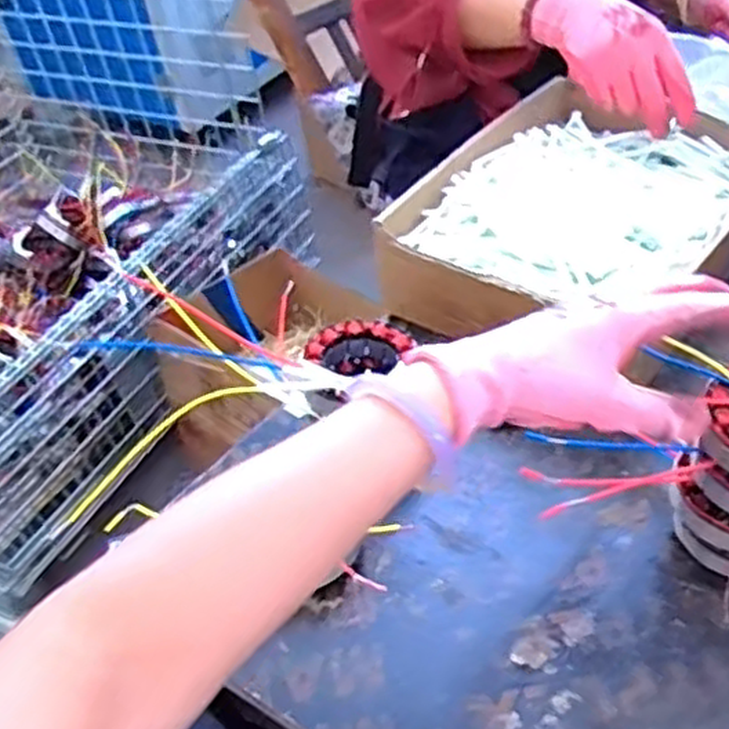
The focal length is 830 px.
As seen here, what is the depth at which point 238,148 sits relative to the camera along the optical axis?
5.156 feet

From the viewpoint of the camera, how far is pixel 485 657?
1.566ft

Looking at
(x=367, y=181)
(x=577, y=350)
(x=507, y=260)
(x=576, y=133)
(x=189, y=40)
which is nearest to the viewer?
(x=577, y=350)

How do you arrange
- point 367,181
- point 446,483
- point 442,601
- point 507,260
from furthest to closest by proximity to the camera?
point 367,181
point 507,260
point 446,483
point 442,601

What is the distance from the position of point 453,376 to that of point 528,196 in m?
0.361

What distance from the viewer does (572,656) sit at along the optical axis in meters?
0.471

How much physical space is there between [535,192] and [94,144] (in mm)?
1151

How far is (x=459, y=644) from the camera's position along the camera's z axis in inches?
19.21

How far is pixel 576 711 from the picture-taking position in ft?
1.466

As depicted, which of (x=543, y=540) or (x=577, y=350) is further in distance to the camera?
(x=543, y=540)

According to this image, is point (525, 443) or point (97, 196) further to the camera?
point (97, 196)

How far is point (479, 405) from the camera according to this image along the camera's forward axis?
0.387 meters

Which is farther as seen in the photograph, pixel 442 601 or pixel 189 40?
pixel 189 40

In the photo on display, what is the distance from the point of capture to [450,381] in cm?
38.3

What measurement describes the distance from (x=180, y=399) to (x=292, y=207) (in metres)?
0.411

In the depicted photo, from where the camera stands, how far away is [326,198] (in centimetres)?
197.0

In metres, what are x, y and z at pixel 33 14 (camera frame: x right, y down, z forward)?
(-0.537, -0.569, 1.504)

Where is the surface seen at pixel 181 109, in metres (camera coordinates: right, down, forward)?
(-0.324, -0.453, 1.599)

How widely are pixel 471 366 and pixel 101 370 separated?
0.902 metres

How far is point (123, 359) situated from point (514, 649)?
2.823 feet

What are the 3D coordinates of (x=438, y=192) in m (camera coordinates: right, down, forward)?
(0.064, -0.143, 0.715)

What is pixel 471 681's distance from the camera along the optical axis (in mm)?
468

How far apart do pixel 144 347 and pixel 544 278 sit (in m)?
0.743
